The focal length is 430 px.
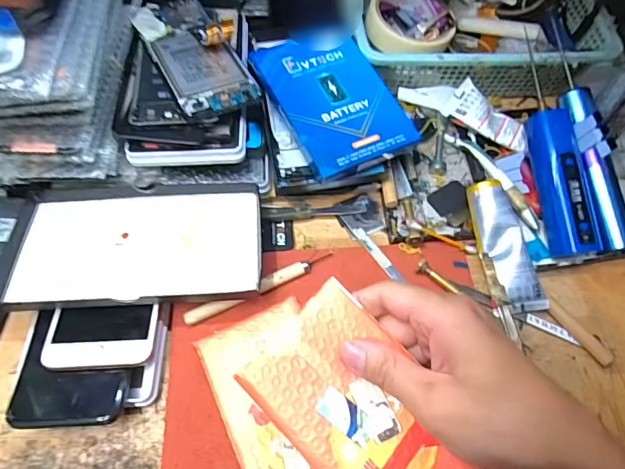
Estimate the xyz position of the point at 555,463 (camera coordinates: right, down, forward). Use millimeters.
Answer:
(113, 106, 199)

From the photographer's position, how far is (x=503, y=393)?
206mm

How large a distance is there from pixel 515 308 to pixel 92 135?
372mm

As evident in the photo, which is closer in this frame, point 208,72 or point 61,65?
point 61,65

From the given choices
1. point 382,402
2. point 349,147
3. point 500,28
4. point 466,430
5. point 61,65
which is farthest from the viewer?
point 500,28

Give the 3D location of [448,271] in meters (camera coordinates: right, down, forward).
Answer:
(0.120, 0.032, 0.378)

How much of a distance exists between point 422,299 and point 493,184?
0.184m

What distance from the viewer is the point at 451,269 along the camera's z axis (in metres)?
0.380

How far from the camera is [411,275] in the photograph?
1.229ft

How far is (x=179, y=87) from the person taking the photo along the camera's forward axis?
0.358 meters

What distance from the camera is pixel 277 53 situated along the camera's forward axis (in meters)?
0.399

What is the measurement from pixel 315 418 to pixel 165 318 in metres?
0.157

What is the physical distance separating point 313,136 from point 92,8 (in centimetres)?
20.1

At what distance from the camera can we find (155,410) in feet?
1.056

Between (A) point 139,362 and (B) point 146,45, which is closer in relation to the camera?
(A) point 139,362

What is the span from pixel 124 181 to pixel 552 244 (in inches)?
15.16

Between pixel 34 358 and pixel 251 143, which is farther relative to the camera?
pixel 251 143

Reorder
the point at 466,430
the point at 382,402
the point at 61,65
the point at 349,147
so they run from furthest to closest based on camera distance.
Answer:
the point at 349,147 → the point at 61,65 → the point at 382,402 → the point at 466,430

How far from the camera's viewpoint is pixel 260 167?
1.344 ft

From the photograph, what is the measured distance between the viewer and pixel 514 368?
0.213 m

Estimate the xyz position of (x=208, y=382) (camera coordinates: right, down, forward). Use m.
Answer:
(-0.077, 0.110, 0.322)

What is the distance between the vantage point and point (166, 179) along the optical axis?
39.7 cm

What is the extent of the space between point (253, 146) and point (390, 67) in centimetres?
15.7
